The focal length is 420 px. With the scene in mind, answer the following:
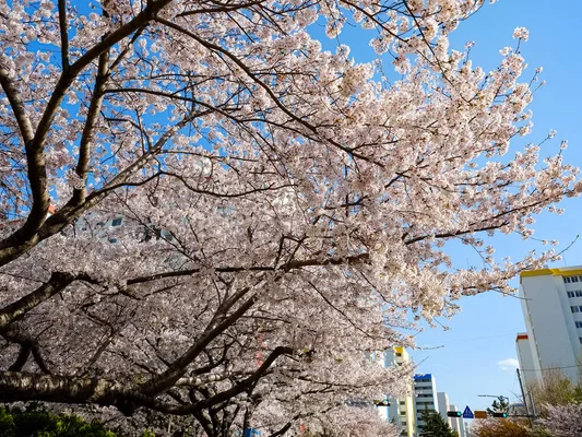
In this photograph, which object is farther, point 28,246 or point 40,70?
point 40,70

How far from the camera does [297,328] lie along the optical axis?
6.01 metres

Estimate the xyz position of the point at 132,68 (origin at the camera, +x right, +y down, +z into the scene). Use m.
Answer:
(-1.85, -1.76, 4.92)

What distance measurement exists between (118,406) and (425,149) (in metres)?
3.96

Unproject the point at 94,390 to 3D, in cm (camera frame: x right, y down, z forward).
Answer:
(-189, 165, 403)

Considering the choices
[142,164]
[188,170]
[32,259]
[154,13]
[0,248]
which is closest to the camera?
[154,13]

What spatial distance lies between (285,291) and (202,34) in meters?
3.07

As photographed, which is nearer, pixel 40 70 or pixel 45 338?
pixel 40 70

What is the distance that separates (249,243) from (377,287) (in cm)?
186

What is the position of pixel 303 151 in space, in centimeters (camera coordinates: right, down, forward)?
(13, -70, 440)

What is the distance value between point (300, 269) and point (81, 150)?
8.51 ft

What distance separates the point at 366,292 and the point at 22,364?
4.02 metres

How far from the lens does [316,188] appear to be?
4.33 metres

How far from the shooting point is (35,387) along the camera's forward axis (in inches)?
141

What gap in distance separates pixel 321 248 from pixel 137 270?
3.61 m

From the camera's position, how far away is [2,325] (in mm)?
3849

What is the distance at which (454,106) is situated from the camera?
120 inches

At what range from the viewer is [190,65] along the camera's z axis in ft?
14.0

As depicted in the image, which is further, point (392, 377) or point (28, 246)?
point (392, 377)

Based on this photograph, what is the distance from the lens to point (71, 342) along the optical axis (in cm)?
670

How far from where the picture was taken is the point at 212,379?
576cm

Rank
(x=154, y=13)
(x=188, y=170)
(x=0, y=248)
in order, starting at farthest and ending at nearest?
(x=188, y=170) > (x=0, y=248) > (x=154, y=13)

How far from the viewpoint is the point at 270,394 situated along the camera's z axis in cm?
852
